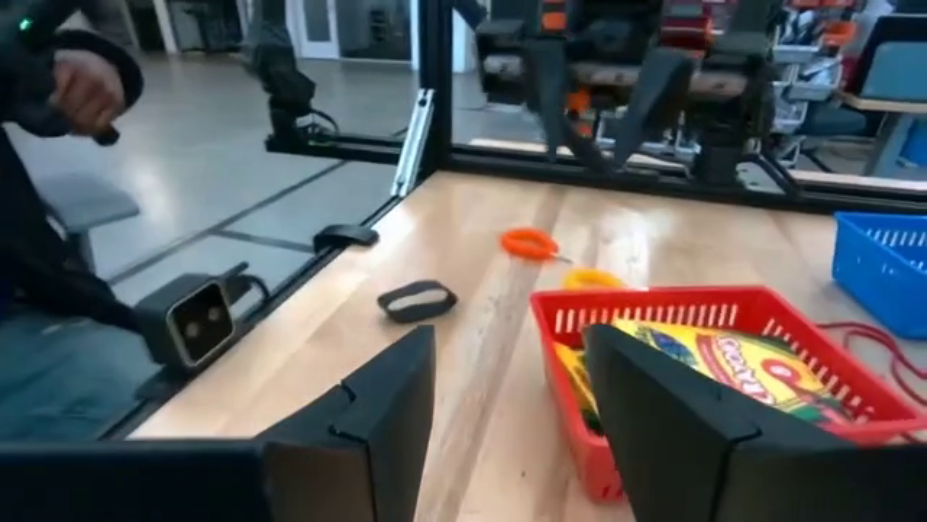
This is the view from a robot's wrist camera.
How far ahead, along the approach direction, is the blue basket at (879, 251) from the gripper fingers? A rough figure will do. 232mm
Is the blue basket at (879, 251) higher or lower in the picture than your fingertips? Higher
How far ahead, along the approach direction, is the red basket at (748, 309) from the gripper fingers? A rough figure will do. 164mm
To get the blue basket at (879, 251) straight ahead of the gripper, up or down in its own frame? Down
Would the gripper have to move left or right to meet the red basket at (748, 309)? Right
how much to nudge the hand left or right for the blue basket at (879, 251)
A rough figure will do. 298mm to the right
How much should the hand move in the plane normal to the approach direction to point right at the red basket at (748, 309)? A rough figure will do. 164mm to the right and 73mm down
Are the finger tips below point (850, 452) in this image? No
